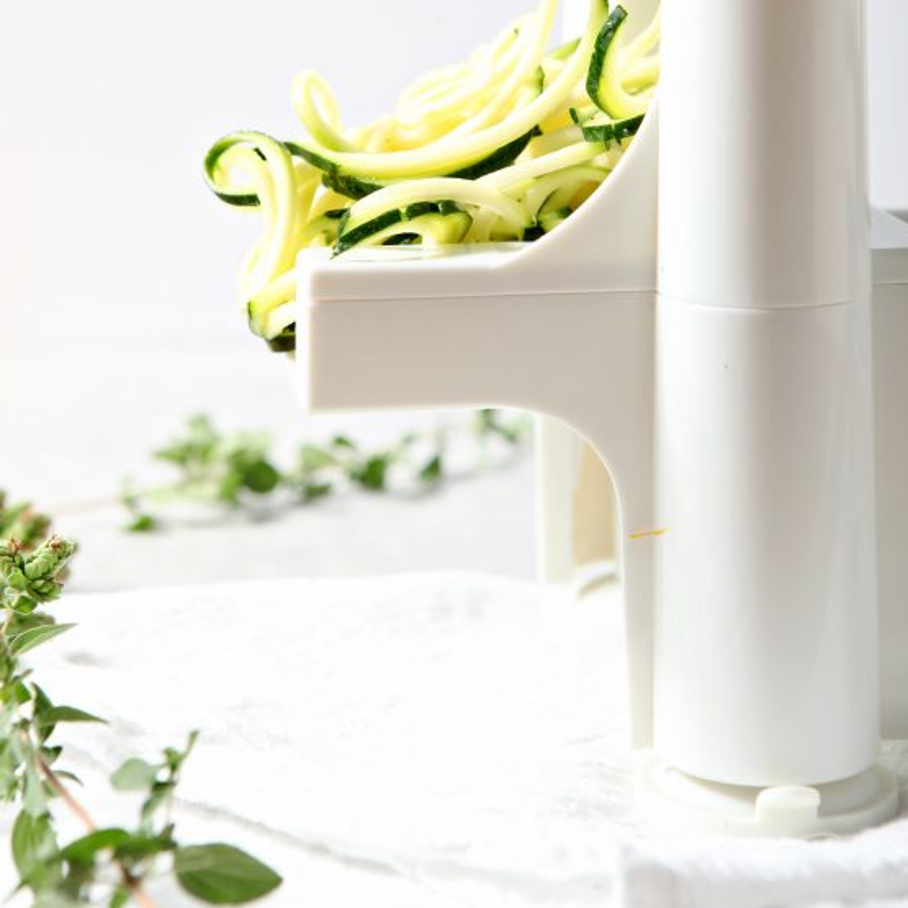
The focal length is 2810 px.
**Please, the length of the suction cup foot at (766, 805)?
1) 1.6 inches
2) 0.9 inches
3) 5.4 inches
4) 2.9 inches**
1

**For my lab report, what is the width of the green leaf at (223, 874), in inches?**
0.3 inches

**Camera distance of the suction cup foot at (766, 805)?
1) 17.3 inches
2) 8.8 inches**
1

